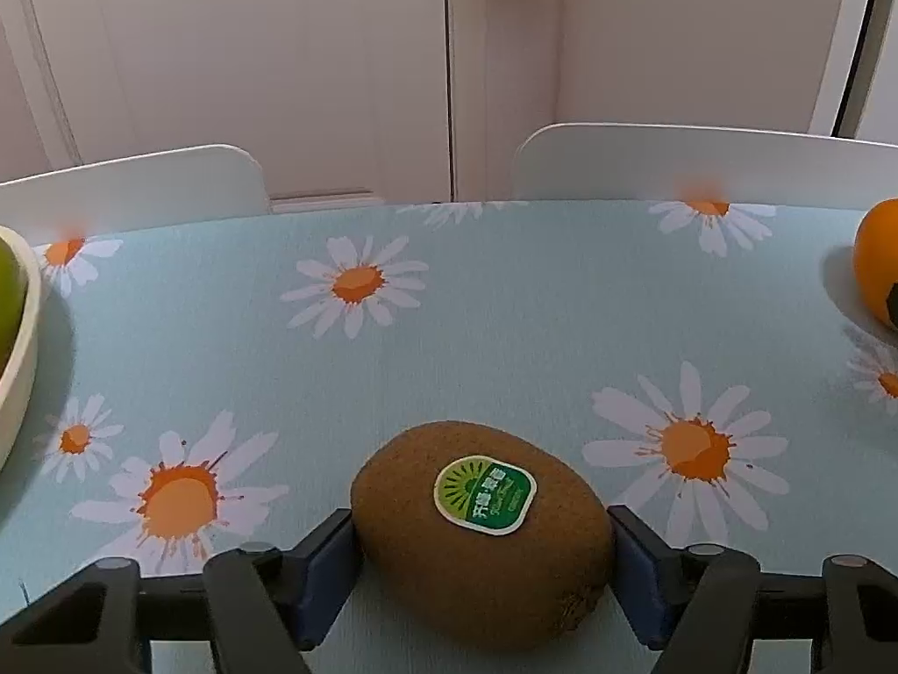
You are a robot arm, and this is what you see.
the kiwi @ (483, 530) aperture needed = 59 mm.
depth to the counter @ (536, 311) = 227 mm.
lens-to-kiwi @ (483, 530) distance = 129 mm.
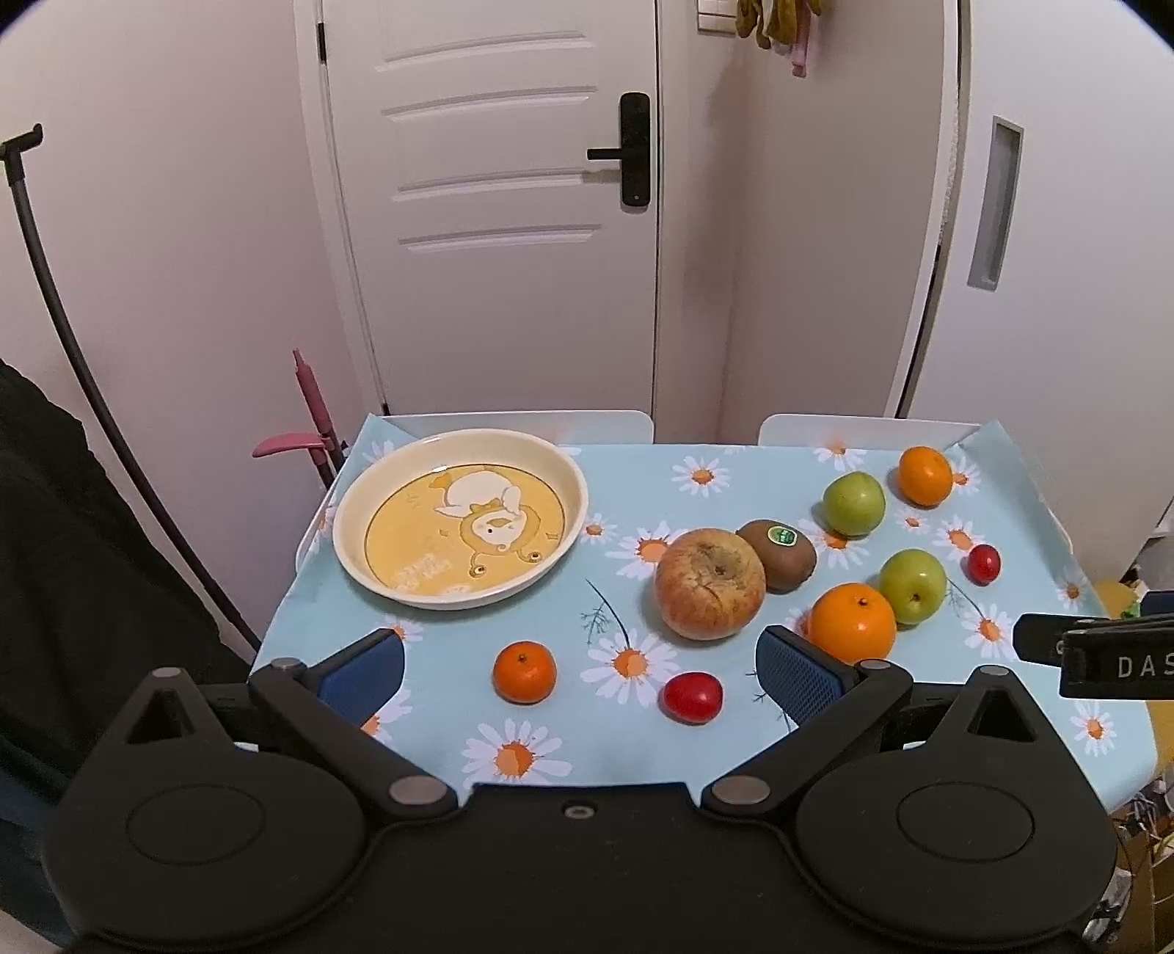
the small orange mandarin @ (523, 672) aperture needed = 39 mm.
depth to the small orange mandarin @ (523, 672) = 310 mm.
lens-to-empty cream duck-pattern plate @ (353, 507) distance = 425 mm.
